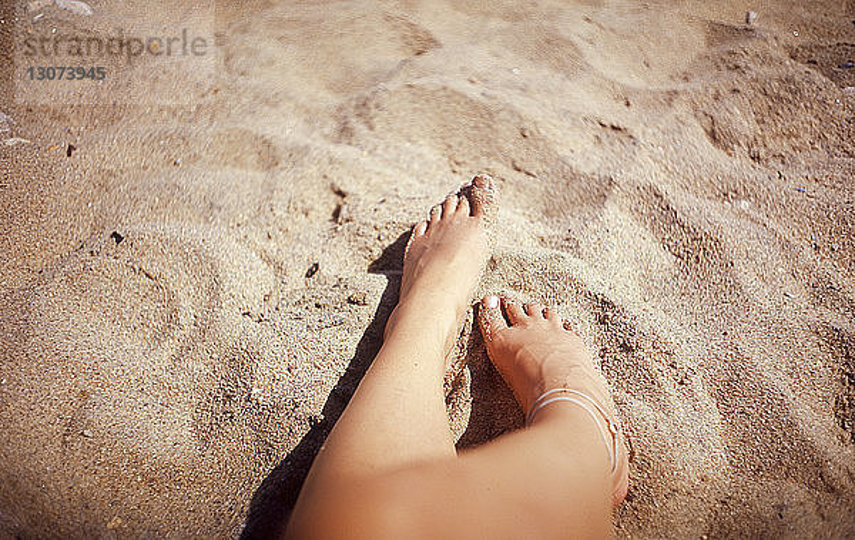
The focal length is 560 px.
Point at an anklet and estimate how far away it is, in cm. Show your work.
Position in the image: (590, 411)
Edge pixels: (542, 393), (616, 436)
Size in the image = sqrt((616 - 542)^2 + (436 - 393)^2) = 86 px
True size: about 7.5 cm
Depth = focal length * true size / size in the image = 560 * 7.5 / 86 = 48.8 cm
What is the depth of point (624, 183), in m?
0.662
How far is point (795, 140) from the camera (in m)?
0.714
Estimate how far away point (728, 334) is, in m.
0.557
